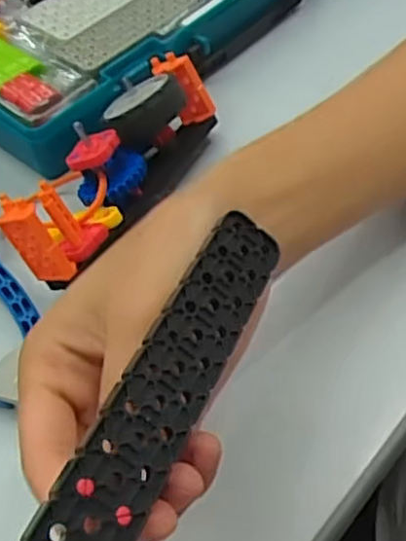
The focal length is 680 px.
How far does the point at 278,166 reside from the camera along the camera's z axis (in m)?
0.278

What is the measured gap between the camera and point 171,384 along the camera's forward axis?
20.3 cm

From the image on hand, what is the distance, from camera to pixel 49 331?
0.236 m

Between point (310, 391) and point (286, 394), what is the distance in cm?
1.1

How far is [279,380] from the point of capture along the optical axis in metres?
0.322

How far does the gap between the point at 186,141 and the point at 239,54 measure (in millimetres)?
106

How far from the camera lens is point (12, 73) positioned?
417 millimetres

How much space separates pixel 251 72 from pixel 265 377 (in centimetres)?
23.1

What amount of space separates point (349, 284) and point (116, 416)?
0.184 m

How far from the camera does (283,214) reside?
0.892 ft

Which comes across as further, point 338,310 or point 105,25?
point 105,25

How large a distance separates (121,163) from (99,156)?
17mm

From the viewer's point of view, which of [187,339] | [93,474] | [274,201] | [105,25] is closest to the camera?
[93,474]

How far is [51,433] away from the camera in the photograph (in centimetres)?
21.4

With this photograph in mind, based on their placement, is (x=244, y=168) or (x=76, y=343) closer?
(x=76, y=343)

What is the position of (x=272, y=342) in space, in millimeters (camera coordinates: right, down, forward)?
(33, 35, 331)

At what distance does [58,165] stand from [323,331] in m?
0.178

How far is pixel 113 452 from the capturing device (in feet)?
0.609

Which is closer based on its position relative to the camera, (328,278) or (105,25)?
(328,278)

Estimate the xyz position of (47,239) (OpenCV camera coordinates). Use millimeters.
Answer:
(-72, -14, 313)

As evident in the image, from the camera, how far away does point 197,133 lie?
1.315ft

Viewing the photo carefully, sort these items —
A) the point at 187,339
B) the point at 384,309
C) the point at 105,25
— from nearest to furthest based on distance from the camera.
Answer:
the point at 187,339 < the point at 384,309 < the point at 105,25

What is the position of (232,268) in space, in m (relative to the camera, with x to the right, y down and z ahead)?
(0.010, -0.001, 0.230)
